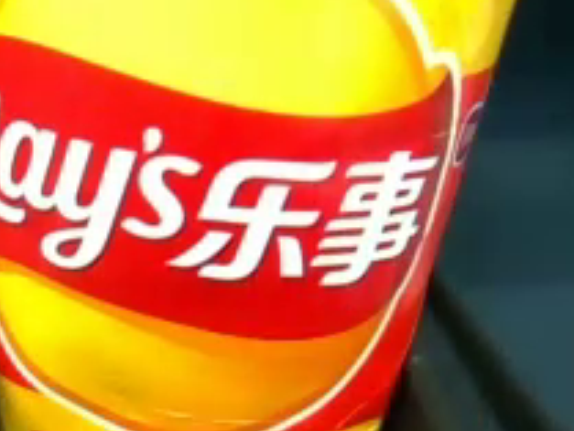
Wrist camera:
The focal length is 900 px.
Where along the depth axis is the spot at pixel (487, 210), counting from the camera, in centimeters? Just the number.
64.0
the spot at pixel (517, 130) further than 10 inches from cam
Yes
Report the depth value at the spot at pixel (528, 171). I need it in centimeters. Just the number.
68.0
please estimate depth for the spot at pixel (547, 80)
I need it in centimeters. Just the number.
69.4
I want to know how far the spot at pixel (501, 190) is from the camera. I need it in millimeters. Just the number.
659
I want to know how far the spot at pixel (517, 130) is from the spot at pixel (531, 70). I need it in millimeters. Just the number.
48
